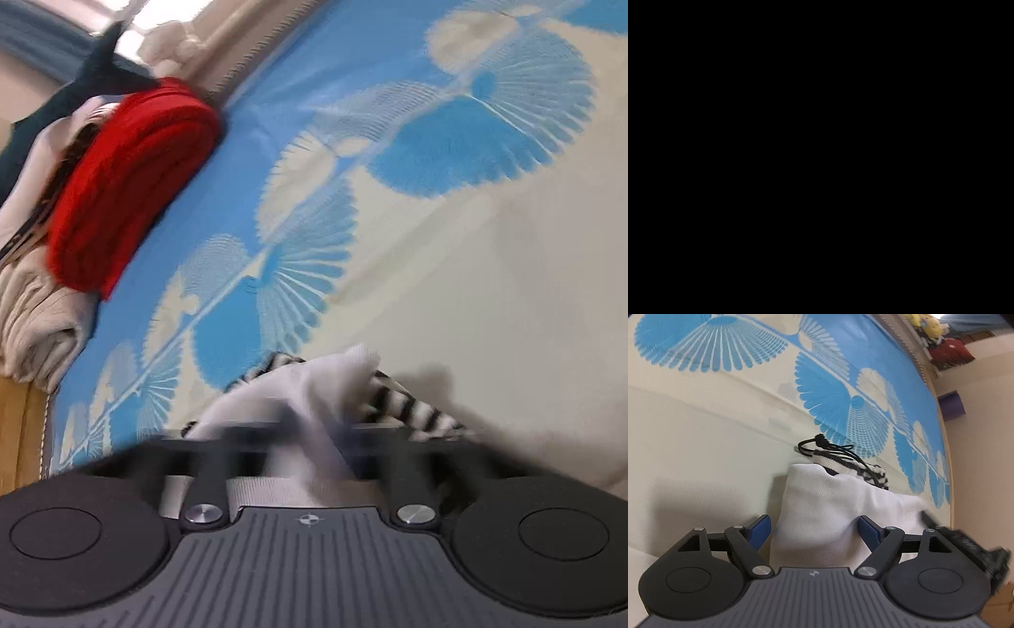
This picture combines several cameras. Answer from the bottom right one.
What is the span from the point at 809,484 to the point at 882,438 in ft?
0.89

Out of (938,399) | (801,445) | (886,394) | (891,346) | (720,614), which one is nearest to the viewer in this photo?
(720,614)

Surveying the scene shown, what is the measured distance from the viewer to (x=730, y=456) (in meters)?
0.17

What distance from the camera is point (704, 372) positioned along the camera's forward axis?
0.487ft

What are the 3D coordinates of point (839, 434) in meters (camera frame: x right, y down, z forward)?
(0.032, -0.066, 0.278)

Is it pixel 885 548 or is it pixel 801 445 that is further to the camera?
pixel 801 445

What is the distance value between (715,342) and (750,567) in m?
0.26

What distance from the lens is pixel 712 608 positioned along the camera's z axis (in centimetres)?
3.6

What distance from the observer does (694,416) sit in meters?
0.14

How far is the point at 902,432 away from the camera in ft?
1.52

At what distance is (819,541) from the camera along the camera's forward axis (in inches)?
5.87

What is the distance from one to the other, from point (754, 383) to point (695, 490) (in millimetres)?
142

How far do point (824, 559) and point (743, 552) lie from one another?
95 mm

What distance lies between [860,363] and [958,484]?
1.13 meters

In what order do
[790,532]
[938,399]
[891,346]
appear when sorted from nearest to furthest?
[790,532]
[891,346]
[938,399]

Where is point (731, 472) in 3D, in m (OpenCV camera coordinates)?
(-0.088, -0.003, 0.165)

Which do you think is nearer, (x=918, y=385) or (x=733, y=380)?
(x=733, y=380)

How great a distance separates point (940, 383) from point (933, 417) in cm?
60.7

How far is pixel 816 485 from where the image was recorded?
0.16m

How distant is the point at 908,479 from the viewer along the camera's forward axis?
43.8 cm

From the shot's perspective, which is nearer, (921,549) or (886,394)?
(921,549)

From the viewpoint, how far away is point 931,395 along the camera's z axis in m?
0.95

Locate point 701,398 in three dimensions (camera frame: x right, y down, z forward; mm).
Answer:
(-125, -83, 147)
